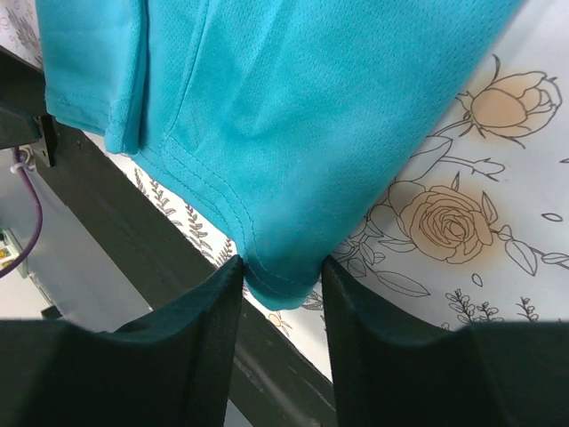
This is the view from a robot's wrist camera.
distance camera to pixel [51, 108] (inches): 8.9
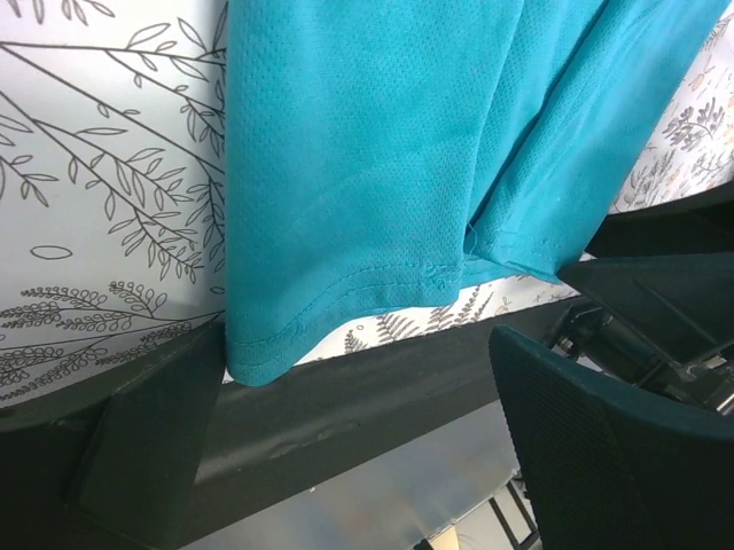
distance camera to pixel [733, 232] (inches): 9.3
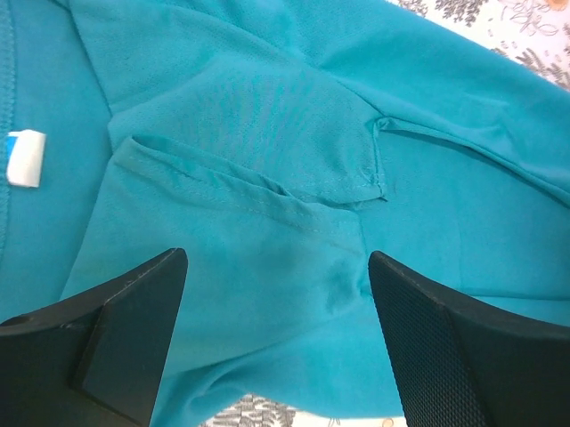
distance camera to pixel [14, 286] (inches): 6.4
